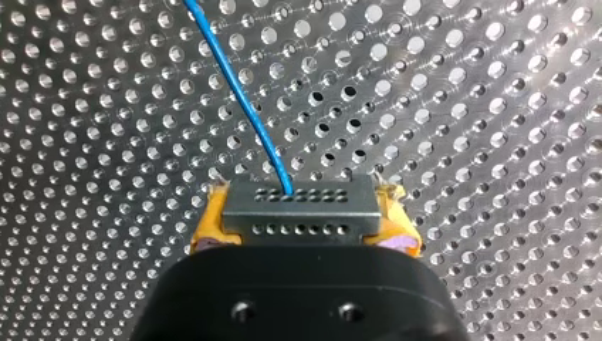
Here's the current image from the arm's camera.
The grey connector at x=298, y=203 appears at a camera distance of 4.5 inches.
In the real scene, the surface at x=74, y=158 and the grey connector at x=298, y=203 are separated by 11.6 inches, point to point.
Between the surface at x=564, y=250 and the surface at x=27, y=135, the one that comes first in depth is the surface at x=564, y=250.
Measured from the camera, the surface at x=95, y=300 is 16.0 inches away.
The surface at x=181, y=189 has a depth from the camera of 13.3 inches.
From the camera's viewpoint, the farther of the surface at x=344, y=235 and the surface at x=74, y=158 is the surface at x=74, y=158.
Seen from the camera, the surface at x=567, y=193 lies at a depth of 11.0 inches.
The surface at x=344, y=235 and the surface at x=27, y=135 are 13.0 inches apart.
